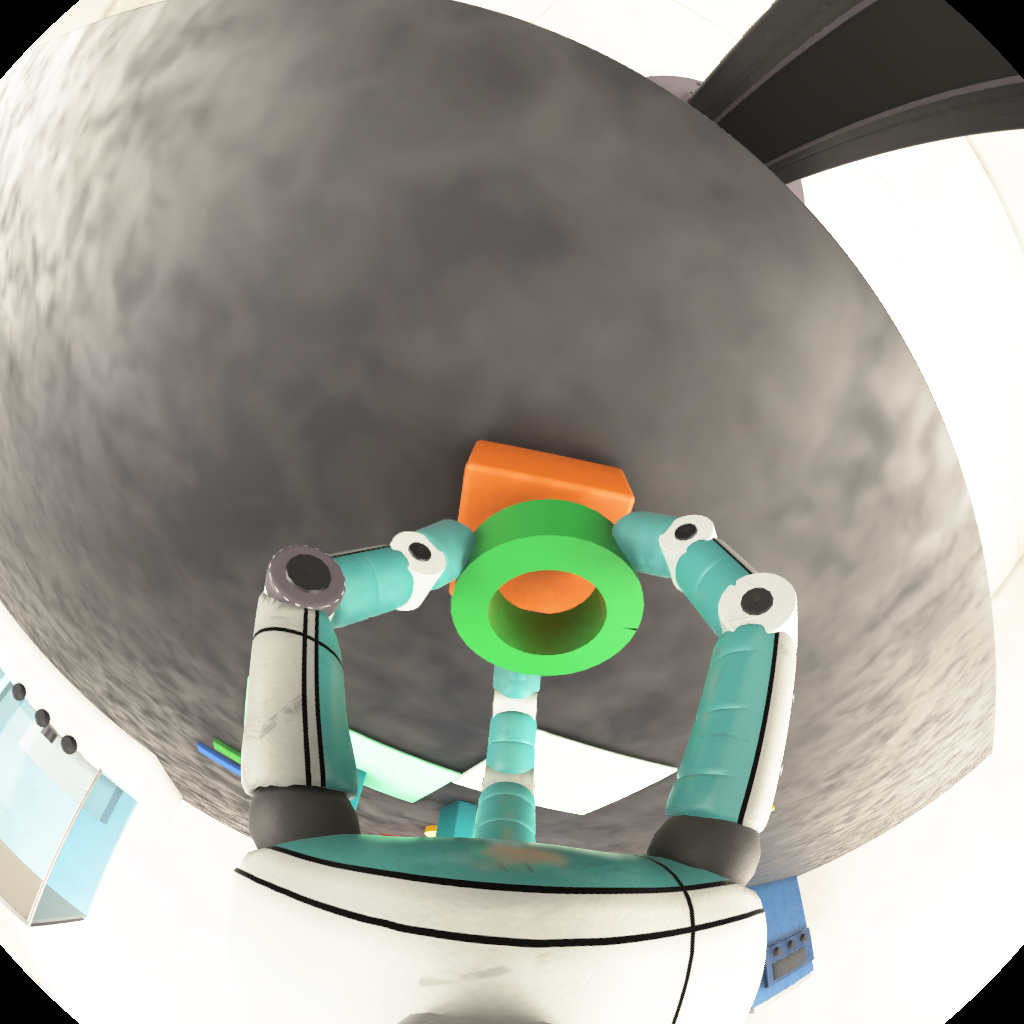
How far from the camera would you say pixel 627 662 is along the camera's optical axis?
0.197 meters

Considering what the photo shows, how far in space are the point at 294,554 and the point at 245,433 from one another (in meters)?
0.119

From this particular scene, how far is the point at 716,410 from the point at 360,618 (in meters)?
0.133

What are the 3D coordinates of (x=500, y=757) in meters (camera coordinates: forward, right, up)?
(0.105, -0.003, -0.073)

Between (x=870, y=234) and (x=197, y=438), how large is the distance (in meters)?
1.464

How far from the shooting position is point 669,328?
0.392 ft

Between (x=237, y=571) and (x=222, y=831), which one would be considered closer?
(x=237, y=571)

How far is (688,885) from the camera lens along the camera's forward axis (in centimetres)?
2.6

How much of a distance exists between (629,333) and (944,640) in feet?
1.261

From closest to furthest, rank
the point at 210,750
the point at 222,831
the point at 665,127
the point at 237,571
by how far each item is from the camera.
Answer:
the point at 665,127, the point at 237,571, the point at 210,750, the point at 222,831

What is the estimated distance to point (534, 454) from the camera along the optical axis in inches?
5.49

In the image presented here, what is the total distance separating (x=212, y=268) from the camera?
0.366ft

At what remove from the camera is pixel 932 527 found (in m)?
0.144

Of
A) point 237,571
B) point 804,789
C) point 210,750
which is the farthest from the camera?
point 210,750

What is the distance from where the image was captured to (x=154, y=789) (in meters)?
0.500

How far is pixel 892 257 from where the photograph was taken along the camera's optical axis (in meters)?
0.631

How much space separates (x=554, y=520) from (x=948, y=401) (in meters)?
1.751

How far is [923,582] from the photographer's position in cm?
16.3

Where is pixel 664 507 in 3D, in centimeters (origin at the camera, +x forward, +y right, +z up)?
(15.2, 6.0, 0.2)

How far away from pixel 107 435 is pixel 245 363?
13.4cm

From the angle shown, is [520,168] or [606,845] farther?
[606,845]

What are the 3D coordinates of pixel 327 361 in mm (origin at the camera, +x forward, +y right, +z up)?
(132, -68, 56)

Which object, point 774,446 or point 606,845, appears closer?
point 774,446
